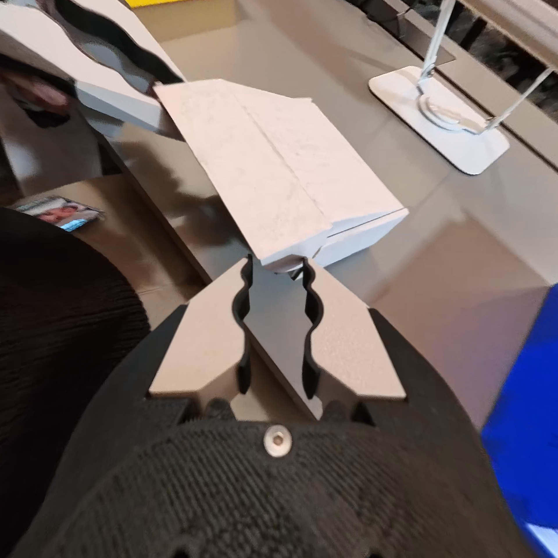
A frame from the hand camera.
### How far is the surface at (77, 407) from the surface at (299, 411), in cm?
about 17.3 centimeters

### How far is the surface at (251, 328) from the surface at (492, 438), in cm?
about 21.1 centimeters

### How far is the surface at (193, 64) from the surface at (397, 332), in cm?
about 39.6 centimeters

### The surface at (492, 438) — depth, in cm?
about 18.7 centimeters

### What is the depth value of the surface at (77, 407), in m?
about 0.142 meters

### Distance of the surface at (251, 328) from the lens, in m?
about 0.190 meters

